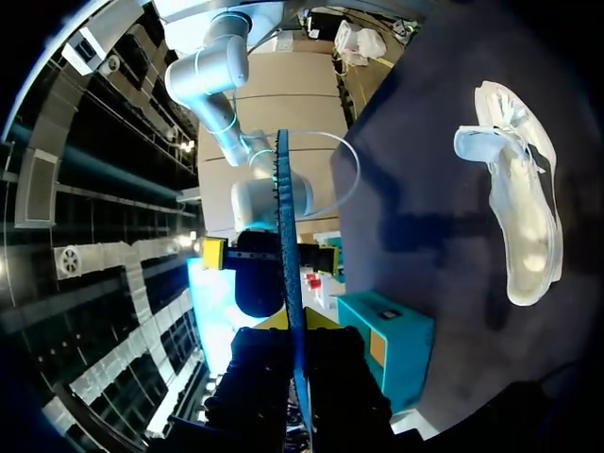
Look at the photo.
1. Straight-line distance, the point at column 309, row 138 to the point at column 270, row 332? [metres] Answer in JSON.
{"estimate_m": 2.36}
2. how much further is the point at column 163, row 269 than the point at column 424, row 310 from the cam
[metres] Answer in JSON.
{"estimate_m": 4.40}
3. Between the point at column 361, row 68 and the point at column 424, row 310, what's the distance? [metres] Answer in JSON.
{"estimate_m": 2.45}
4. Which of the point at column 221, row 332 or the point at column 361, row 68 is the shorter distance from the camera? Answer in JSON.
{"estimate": "point at column 221, row 332"}
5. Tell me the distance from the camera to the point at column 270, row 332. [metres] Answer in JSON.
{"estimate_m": 0.08}
